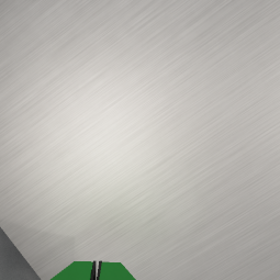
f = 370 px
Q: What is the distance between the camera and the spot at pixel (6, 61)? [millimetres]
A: about 156 millimetres
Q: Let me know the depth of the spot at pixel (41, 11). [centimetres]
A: about 15.3 centimetres
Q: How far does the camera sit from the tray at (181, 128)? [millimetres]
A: about 161 millimetres
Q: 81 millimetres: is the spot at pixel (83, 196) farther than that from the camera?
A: yes
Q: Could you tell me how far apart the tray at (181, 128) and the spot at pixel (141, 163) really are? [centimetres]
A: about 2.3 centimetres
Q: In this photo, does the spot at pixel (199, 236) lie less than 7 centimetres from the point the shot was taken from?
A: no
